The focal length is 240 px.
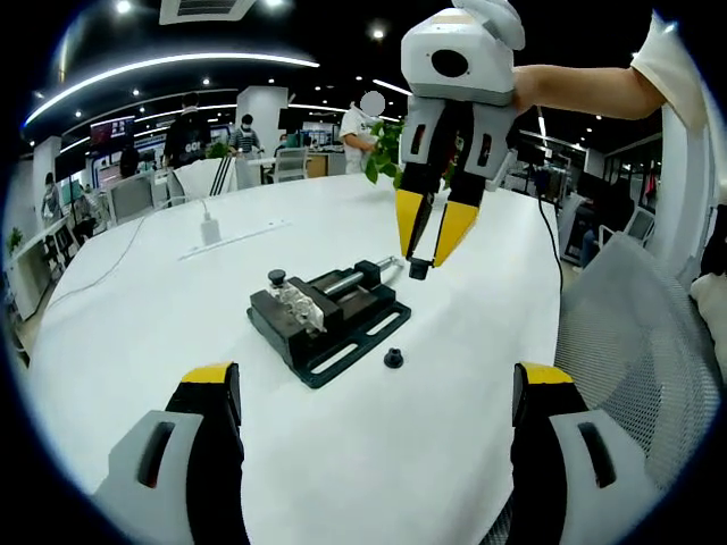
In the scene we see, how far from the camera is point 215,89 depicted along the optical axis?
11.215 ft

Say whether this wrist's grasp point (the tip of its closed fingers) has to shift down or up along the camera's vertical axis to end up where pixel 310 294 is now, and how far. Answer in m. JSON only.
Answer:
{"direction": "up", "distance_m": 0.028}

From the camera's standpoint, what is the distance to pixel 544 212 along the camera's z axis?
948 mm

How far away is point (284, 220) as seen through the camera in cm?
56.6

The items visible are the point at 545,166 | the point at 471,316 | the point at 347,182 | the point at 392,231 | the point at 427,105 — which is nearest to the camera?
the point at 427,105

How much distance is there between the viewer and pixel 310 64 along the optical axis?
3485mm

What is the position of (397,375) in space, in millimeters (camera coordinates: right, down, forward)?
(22, 101, 201)

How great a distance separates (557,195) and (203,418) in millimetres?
5274

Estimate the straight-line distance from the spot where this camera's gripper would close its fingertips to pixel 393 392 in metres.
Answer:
0.087

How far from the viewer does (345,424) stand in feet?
0.504

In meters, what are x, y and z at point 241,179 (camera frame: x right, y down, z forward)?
(-0.641, -0.408, 0.994)

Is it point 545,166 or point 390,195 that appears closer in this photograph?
point 390,195

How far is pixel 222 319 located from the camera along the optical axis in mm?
240

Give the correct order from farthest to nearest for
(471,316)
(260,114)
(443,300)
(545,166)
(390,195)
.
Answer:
1. (260,114)
2. (545,166)
3. (390,195)
4. (443,300)
5. (471,316)

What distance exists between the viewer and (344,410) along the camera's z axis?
0.542ft

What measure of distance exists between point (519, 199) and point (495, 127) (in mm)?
1441

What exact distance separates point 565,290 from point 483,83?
1.323 feet

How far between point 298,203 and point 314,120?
5722 mm

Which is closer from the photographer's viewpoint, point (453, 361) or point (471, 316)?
point (453, 361)

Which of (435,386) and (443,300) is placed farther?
(443,300)

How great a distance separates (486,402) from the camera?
17.0cm

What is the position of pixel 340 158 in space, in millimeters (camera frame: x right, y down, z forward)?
(-694, -2228, 4712)

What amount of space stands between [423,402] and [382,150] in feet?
2.447

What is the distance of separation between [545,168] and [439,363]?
5.373 meters

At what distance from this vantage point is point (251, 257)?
0.387 m

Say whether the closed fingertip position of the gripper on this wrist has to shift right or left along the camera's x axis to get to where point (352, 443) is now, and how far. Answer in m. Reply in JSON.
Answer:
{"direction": "left", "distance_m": 0.018}

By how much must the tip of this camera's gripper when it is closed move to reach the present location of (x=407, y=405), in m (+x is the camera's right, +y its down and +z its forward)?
(0.025, 0.059, 0.056)
